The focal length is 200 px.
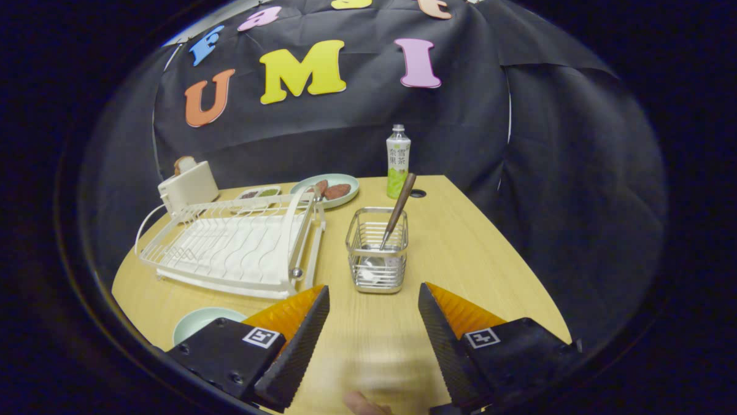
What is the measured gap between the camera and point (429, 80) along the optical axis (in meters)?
0.591

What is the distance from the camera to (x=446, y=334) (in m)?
0.072

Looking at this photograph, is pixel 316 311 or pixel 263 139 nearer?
pixel 316 311

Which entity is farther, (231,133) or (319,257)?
(231,133)

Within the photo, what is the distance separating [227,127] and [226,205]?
0.525m

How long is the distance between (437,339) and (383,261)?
0.601 feet

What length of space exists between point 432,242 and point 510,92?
0.881 m

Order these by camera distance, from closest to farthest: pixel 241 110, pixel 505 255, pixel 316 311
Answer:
pixel 316 311 → pixel 505 255 → pixel 241 110

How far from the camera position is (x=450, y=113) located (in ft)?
2.174

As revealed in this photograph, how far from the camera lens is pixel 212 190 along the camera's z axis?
561 millimetres

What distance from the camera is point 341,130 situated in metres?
0.699

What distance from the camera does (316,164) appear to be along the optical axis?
30.00 inches

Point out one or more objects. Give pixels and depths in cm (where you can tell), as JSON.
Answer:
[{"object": "desk", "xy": [469, 255], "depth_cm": 31.4}, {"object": "pale green plate", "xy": [200, 321]}, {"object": "bottle", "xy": [398, 159], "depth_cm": 46.9}, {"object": "spoon", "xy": [397, 210], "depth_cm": 26.5}, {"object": "dish rack", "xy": [236, 248], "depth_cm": 34.3}, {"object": "wire basket", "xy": [377, 250]}]

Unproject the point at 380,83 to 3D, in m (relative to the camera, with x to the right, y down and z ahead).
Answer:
(0.040, -0.538, 0.606)

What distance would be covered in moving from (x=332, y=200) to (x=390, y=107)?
47.7 cm

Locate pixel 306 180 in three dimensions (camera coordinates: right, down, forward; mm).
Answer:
(-205, -101, 627)

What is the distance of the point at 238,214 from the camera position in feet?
1.586

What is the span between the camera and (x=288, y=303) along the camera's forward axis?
10.6 centimetres
